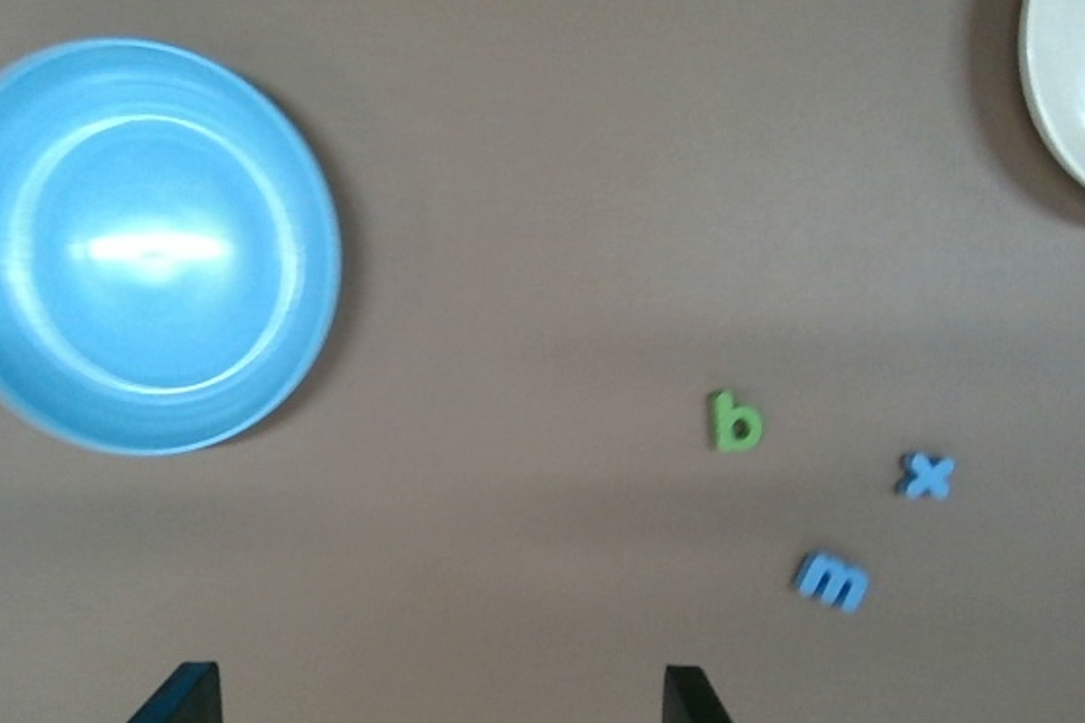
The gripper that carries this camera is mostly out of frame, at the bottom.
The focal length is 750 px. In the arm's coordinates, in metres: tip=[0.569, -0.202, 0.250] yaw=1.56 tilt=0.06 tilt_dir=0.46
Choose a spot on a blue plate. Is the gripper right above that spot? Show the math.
Blue plate: at (130, 235)
Going straight down, the gripper lands at: (457, 472)
Gap right in the image ≈ -0.163 m
Gap up in the image ≈ 0.130 m
Image right, in the arm's axes = (cos(yaw), sin(yaw)) = (cos(1.56), sin(1.56)) = (0.011, 1.000)
Image up, in the arm's axes = (-sin(yaw), cos(yaw)) = (-1.000, 0.011)
Move = gap right × image right + gap up × image up = -0.163 × (0.011, 1.000) + 0.130 × (-1.000, 0.011) = (-0.132, -0.162) m
New position = tip + move = (0.569, -0.202) + (-0.132, -0.162) = (0.437, -0.364) m
Distance to move = √((-0.132)² + (-0.162)²) = 0.209 m
Lined up (within 0.02 m)? 0.209 ≥ 0.02, so no
